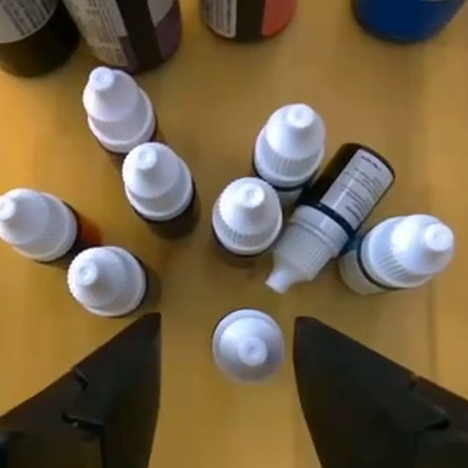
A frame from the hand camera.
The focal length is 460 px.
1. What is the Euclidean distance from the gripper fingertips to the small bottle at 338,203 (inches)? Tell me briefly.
The straight-line distance between the gripper tips and the small bottle at 338,203 is 1.9 inches.
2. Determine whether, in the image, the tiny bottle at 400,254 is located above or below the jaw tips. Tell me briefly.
The tiny bottle at 400,254 appears above the jaw tips in the image.
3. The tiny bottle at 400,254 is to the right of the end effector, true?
yes
